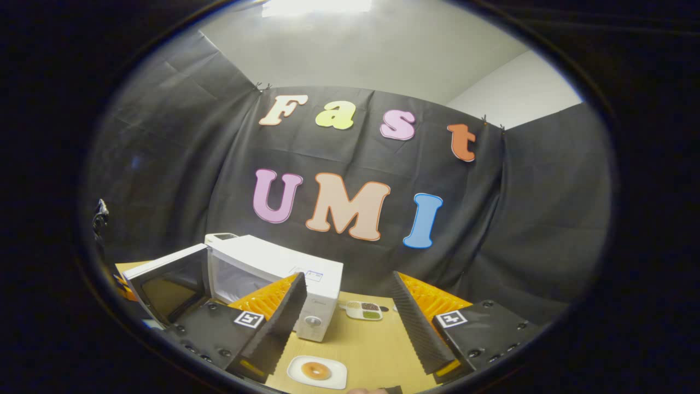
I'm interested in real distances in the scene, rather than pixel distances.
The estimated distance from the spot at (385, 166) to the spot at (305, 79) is 209 cm.
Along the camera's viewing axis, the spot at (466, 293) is 71 cm out.
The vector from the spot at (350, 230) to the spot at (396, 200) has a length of 28 cm.
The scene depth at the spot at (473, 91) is 138 cm.
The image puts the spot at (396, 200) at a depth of 83 cm.
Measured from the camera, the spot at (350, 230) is 83 cm away.
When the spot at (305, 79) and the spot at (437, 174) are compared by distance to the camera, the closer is the spot at (437, 174).
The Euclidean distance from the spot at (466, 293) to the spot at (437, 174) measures 78 cm.
